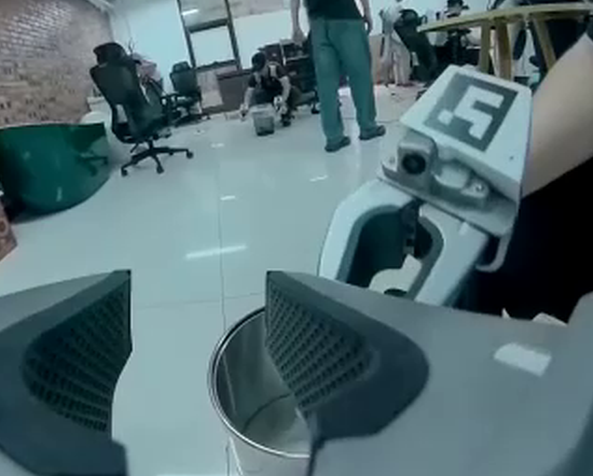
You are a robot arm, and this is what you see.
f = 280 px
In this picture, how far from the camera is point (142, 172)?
2.16m.
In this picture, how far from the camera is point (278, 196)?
1.55m.
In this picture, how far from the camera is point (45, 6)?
1.47m.
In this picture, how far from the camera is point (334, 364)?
0.10m.
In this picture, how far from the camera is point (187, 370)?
0.70m.
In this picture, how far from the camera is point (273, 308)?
0.13m.
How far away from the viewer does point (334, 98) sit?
2.01m.
